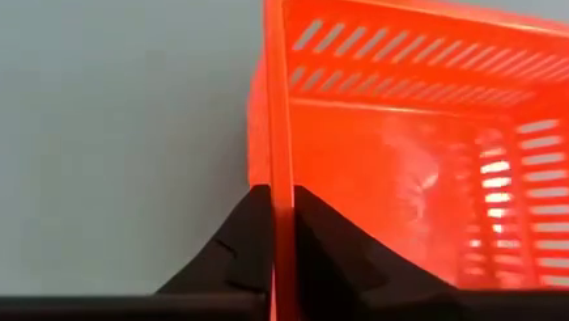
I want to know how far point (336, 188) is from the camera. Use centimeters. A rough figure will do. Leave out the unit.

17

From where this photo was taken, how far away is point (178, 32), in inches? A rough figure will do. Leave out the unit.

6

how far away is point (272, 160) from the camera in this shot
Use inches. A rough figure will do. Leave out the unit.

4

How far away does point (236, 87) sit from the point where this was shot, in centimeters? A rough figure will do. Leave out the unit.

16

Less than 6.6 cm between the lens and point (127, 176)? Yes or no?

no

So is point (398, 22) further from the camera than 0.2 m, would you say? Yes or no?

no

